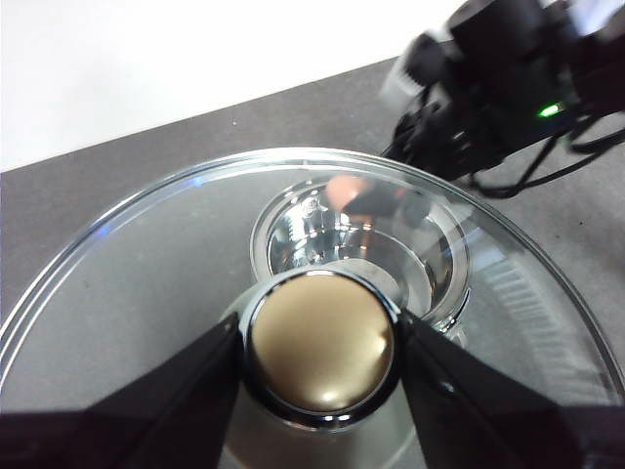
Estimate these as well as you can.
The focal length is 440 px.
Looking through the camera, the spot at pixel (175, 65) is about 75.4 cm away.
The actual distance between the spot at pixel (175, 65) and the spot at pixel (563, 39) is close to 64.0 cm.
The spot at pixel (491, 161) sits 35.5 cm from the camera.
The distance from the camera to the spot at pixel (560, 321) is 20.4 cm.
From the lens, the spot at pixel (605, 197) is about 72.2 cm away.
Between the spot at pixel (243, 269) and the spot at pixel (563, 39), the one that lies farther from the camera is the spot at pixel (243, 269).
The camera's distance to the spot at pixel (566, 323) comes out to 20.1 cm.
